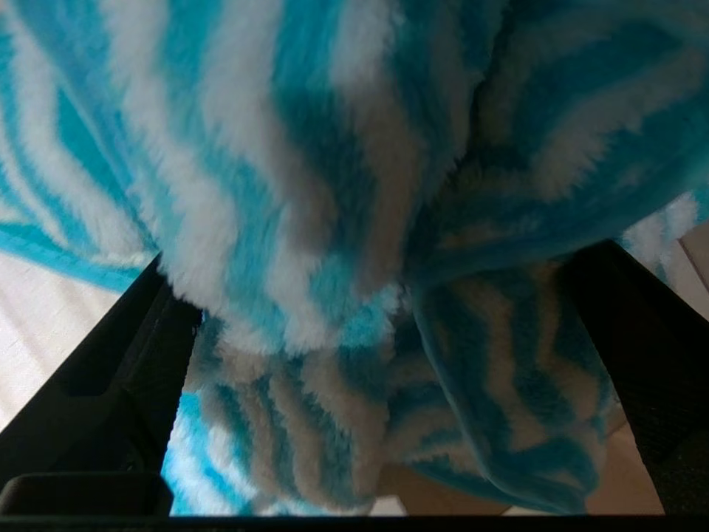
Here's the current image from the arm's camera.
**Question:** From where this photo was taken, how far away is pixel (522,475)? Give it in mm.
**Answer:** 114 mm.

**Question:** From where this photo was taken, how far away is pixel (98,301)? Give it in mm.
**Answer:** 184 mm.

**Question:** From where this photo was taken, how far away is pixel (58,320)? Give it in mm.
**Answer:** 185 mm.

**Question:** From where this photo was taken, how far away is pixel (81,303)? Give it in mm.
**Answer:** 185 mm.

